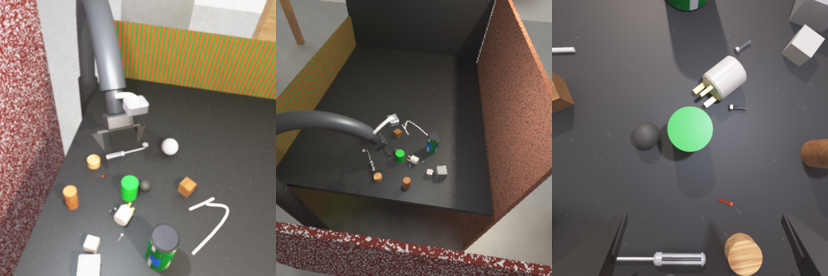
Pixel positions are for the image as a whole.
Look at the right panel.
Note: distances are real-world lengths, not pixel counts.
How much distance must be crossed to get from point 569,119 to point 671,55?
157 millimetres

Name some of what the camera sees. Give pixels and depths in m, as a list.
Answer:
- screwdriver [671,259]: 0.281 m
- block [802,46]: 0.287 m
- bolt [725,202]: 0.299 m
- cylinder [690,129]: 0.243 m
- plug [722,80]: 0.271 m

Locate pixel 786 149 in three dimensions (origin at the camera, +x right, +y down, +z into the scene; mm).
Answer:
(128, 15, 309)

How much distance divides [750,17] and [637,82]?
0.581ft

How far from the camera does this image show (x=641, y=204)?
29.9cm

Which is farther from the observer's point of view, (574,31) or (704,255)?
(574,31)

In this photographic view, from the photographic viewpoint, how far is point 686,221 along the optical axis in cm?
30.0

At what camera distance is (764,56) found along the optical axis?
12.43 inches

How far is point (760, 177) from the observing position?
306 mm

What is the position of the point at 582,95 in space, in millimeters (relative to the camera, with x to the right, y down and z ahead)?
(-141, -56, 306)

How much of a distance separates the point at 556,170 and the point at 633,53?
0.18 m

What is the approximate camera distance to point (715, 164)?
30.5cm

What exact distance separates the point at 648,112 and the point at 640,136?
46mm

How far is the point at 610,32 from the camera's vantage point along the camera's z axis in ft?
1.02

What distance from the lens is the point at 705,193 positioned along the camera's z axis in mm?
303

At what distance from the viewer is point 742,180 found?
30.5cm

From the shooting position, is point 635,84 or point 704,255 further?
point 635,84

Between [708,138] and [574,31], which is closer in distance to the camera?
[708,138]
